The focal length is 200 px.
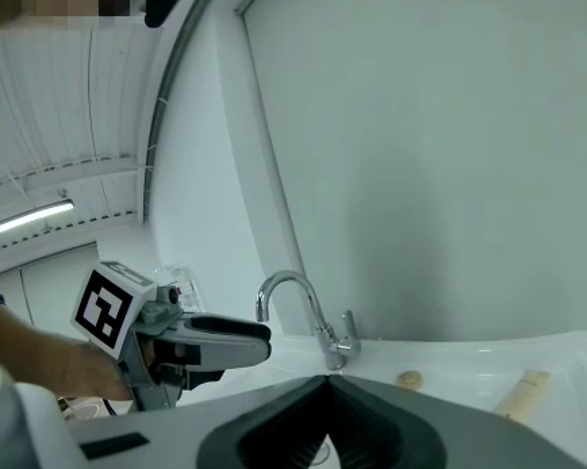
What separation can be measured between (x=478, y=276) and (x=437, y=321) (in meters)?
0.15

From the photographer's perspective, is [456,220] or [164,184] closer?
[456,220]

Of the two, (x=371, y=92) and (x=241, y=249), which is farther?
(x=241, y=249)

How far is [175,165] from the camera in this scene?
4.592 ft

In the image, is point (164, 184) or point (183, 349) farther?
point (164, 184)

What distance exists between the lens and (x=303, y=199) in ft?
2.33

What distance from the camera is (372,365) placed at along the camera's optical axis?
0.36 metres

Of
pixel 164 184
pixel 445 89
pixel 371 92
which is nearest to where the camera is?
pixel 445 89

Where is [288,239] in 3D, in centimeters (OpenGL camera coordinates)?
(-1.8, -2.0, -76.2)

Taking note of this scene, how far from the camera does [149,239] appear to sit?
12.150 ft

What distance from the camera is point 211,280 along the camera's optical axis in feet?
3.68

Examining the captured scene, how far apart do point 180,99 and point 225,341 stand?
1.61 m

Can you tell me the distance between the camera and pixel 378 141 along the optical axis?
49.0 centimetres

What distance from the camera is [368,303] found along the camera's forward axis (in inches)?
21.84

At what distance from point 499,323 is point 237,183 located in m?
0.86

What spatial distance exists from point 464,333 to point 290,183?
28.34 inches

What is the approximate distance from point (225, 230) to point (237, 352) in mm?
734

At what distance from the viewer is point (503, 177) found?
283 millimetres

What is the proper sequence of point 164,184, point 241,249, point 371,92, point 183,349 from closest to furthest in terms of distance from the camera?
point 183,349 → point 371,92 → point 241,249 → point 164,184

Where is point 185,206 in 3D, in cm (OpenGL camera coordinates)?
(-68.7, 19.1, -128.5)

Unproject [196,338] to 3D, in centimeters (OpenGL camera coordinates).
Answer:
(-8.9, -8.9, -16.4)

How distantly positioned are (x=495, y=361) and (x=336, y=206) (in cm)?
54.9

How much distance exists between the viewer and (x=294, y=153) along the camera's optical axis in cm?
72.3
